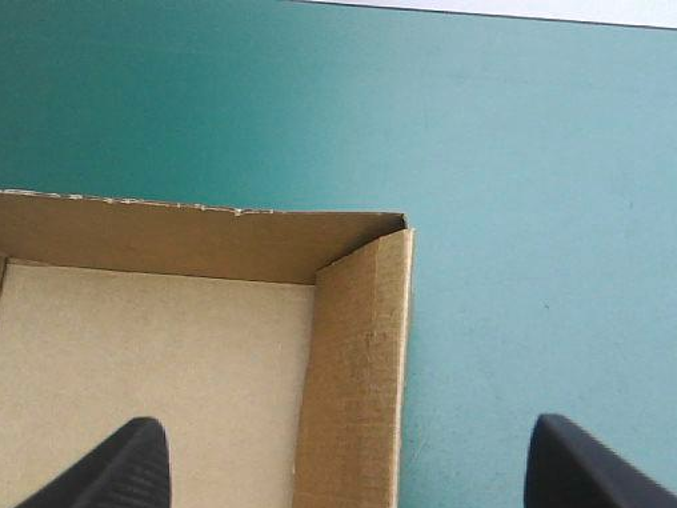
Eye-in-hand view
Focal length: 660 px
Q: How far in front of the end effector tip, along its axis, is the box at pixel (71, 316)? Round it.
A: about 26 centimeters
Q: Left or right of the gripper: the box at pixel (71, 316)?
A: left
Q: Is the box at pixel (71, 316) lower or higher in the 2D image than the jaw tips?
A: higher
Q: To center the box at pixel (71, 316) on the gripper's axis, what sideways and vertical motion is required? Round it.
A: left by 16 centimeters, down by 8 centimeters
